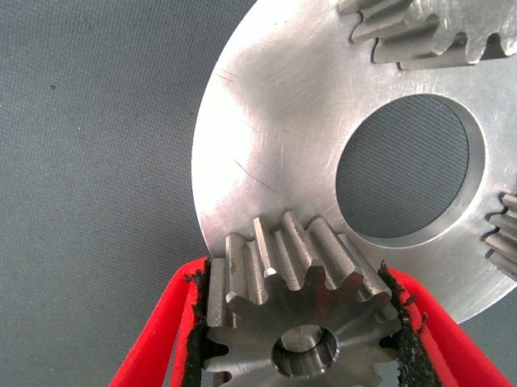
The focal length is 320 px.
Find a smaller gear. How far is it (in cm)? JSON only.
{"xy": [503, 241], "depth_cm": 10.8}
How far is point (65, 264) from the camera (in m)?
0.105
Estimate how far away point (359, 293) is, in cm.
7.4
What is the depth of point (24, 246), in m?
0.101
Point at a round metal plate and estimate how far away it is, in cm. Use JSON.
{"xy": [293, 88], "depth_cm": 8.9}
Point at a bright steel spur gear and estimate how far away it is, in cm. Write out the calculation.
Pixel: (302, 314)
Edges: (208, 299), (390, 299)
Apparent size = 390 - 208 = 182 px
Physical size ≈ 4.3 cm
Distance from the camera = focal length * physical size / apparent size = 320 * 4.3 / 182 = 7.6 cm
